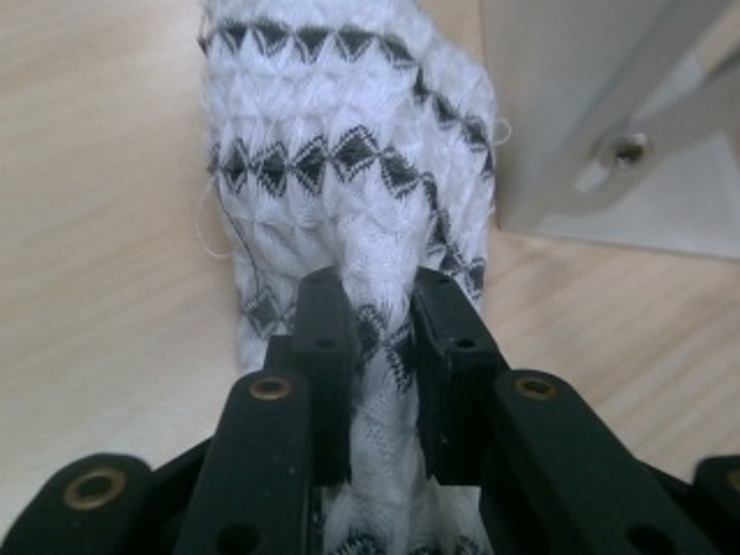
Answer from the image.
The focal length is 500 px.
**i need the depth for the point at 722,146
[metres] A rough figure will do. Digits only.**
0.18

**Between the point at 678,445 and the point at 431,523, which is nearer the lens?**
point at 431,523

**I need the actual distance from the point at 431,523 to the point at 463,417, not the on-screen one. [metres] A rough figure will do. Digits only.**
0.02

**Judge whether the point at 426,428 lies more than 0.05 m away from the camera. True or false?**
true

